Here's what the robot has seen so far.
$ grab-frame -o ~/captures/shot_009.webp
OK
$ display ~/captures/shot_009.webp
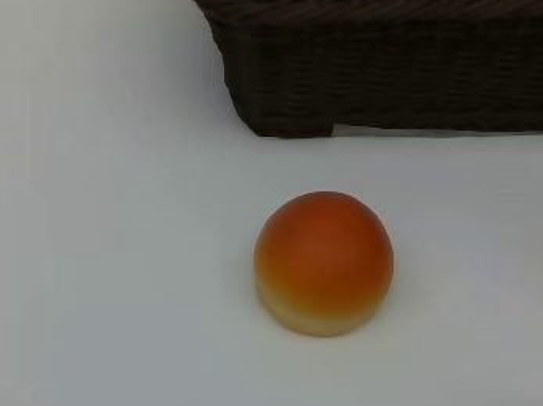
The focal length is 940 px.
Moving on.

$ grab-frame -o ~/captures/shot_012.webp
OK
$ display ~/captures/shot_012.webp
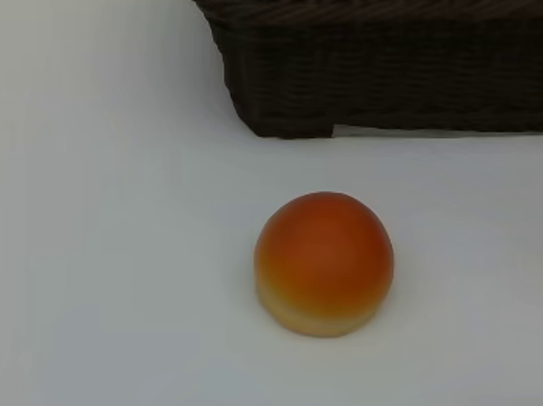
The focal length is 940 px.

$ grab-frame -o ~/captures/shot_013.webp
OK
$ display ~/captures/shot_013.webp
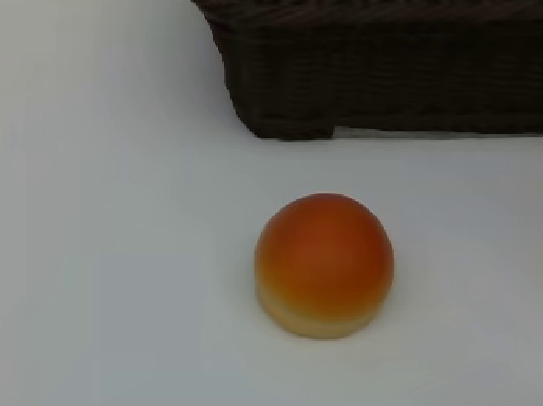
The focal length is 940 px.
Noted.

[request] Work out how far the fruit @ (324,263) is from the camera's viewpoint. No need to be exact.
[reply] About 42 centimetres
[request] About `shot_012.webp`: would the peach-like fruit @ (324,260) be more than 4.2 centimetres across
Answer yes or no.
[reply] Yes
